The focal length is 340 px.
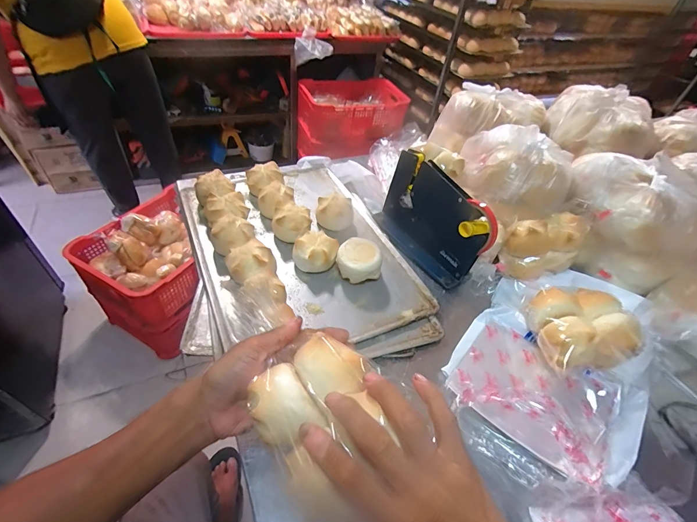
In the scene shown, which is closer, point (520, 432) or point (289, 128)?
point (520, 432)

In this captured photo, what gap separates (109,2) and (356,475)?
1.53 metres

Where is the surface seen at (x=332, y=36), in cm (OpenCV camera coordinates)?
(-7.8, -105.2, 161.1)

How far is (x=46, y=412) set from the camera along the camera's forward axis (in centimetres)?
95.0

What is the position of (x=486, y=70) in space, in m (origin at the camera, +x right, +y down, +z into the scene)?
(0.645, -0.896, 1.643)

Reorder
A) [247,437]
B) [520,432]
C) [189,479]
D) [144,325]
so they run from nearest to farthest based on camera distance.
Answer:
[247,437], [520,432], [189,479], [144,325]

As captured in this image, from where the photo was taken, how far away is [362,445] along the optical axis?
21.5 cm

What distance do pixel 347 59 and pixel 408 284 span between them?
5.544 ft

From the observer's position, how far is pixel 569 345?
1.481 ft

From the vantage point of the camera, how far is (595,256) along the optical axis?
0.61m

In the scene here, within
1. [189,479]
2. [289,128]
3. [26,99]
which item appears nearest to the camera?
[189,479]

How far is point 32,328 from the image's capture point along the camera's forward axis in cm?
96.7

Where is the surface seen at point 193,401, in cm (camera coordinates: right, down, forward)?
(-13.6, 12.3, 28.6)

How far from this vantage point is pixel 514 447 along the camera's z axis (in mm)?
410

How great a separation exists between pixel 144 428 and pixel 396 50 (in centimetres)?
216.4

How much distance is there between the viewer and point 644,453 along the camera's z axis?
1.351 feet

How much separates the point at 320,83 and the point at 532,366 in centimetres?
165.9

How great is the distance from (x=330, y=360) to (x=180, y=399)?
0.14 meters

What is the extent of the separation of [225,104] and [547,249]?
1.72 metres

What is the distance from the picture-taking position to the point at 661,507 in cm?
36.6

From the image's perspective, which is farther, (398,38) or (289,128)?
(289,128)

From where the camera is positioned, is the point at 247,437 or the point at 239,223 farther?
the point at 239,223

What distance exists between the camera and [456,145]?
2.595ft
